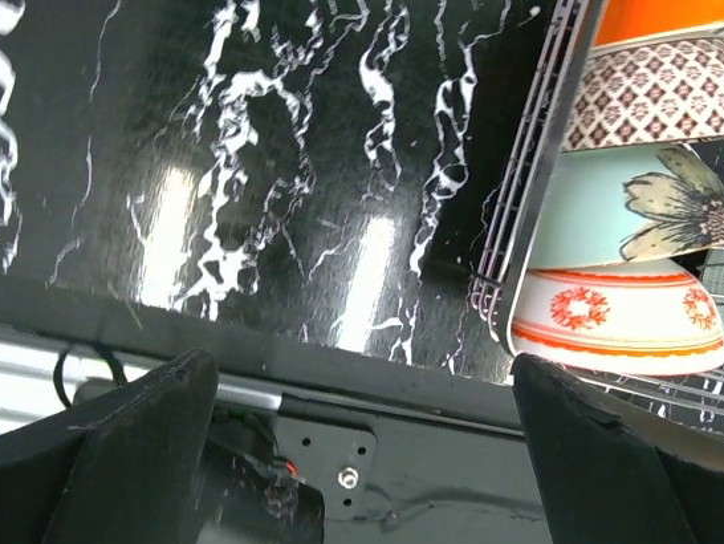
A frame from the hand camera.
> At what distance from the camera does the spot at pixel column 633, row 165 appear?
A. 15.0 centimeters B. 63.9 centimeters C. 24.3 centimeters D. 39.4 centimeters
C. 24.3 centimeters
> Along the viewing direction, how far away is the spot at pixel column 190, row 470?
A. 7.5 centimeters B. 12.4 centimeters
B. 12.4 centimeters
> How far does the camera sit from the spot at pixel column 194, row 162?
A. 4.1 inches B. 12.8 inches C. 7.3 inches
B. 12.8 inches
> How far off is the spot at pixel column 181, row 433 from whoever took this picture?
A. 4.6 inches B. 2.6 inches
A. 4.6 inches
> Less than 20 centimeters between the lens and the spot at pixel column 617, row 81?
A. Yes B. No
B. No
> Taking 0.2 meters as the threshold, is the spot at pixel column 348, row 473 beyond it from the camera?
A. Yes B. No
A. Yes
